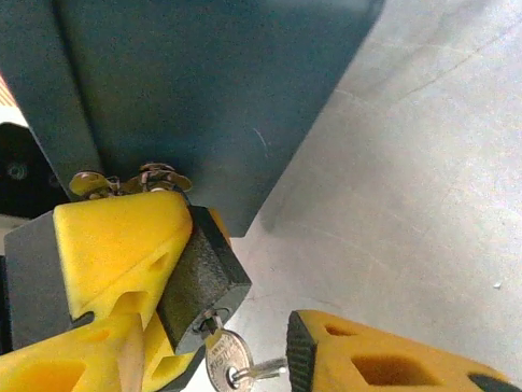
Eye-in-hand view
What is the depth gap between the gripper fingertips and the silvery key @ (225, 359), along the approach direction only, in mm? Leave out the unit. 7
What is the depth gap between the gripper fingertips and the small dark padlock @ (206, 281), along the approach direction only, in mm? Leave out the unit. 19
